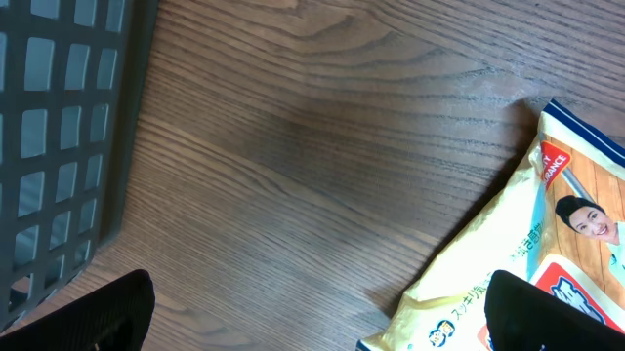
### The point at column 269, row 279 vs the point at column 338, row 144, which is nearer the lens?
The point at column 338, row 144

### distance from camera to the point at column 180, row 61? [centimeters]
24.4 centimeters

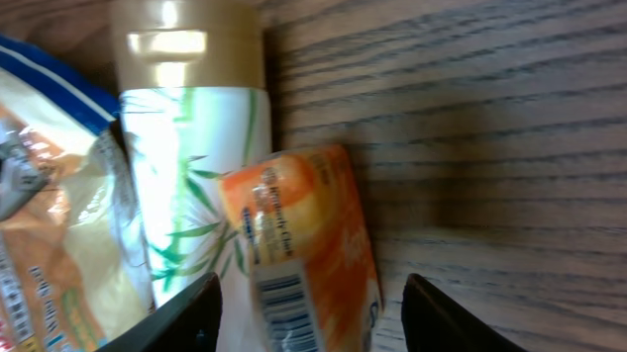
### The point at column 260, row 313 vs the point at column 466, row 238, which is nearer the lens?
The point at column 260, row 313

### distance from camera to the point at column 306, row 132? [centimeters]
13.1 centimeters

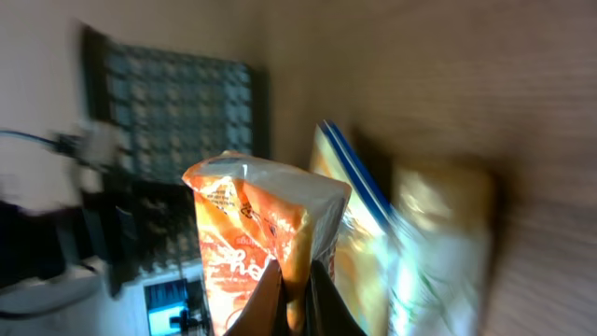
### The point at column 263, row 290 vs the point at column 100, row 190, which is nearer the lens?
The point at column 263, row 290

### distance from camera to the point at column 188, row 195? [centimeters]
27.7 centimeters

